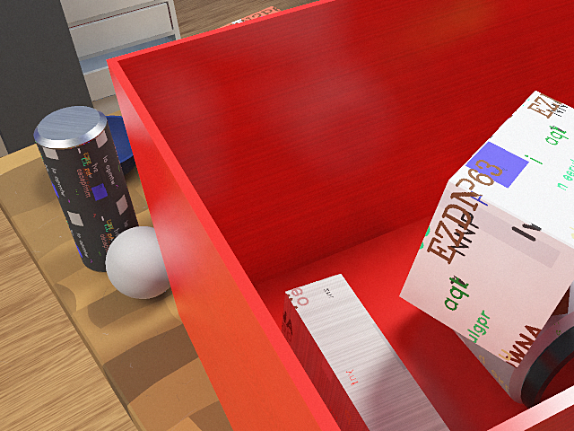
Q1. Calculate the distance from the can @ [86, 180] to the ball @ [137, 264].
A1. 73 millimetres

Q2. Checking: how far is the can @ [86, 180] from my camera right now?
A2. 523 millimetres

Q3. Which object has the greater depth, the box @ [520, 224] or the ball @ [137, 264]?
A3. the ball

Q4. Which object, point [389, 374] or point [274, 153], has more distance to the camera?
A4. point [274, 153]

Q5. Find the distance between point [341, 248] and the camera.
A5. 578 millimetres

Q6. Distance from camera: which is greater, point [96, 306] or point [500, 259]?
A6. point [96, 306]

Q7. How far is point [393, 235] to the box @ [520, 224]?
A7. 292 millimetres

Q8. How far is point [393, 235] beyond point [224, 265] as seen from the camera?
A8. 317 millimetres

